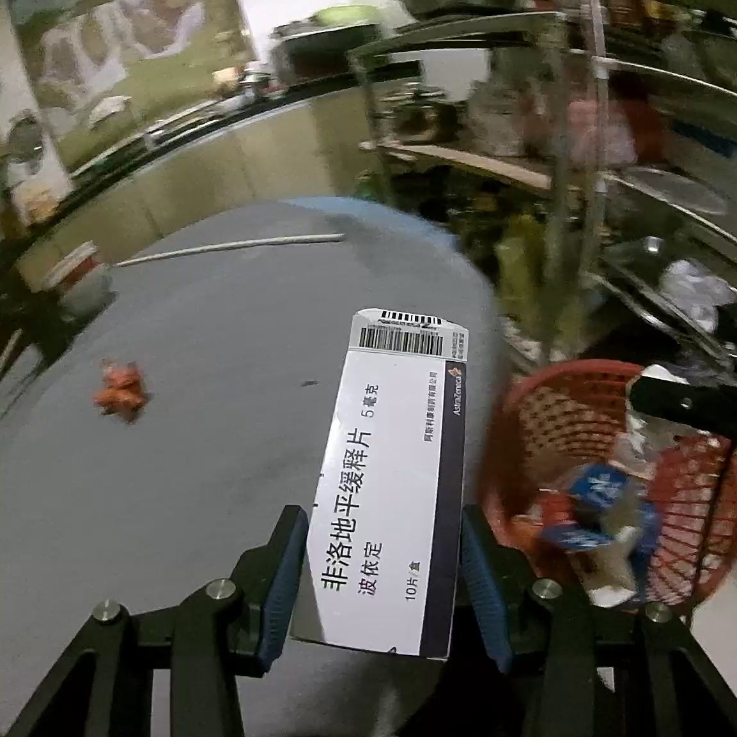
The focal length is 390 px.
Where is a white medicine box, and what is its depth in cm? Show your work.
Pixel: (393, 487)
Endpoints: (319, 472), (462, 491)
Span in the image = sqrt((462 - 319)^2 + (491 - 472)^2) = 144 px
Real span: about 4.5 cm
Depth = focal length * real span / span in the image = 390 * 4.5 / 144 = 12.2 cm
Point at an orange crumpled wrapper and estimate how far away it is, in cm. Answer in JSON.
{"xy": [121, 392], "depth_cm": 32.5}
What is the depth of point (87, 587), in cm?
22.0
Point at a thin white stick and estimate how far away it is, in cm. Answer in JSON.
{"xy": [232, 245], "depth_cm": 52.7}
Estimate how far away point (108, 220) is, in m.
1.167
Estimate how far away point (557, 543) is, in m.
0.266
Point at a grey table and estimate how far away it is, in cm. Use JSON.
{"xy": [188, 474], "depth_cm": 27.1}
